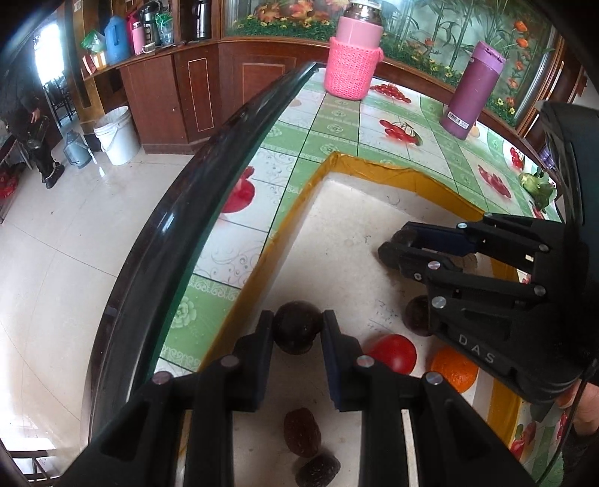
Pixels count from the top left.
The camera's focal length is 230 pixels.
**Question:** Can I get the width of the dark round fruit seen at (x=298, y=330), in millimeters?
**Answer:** I'd estimate 23 mm.

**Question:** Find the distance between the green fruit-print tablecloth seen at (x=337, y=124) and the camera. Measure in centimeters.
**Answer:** Its depth is about 25.4 cm.

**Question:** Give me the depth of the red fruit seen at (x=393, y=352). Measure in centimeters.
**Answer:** Its depth is about 10.7 cm.

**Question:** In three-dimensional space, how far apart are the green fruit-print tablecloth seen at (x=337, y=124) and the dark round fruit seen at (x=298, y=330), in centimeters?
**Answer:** Around 25.6 cm.

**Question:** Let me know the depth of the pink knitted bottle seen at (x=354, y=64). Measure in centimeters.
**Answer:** It's about 24.3 cm away.

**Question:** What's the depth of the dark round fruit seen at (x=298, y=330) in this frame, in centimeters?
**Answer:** Somewhere near 10.9 cm.

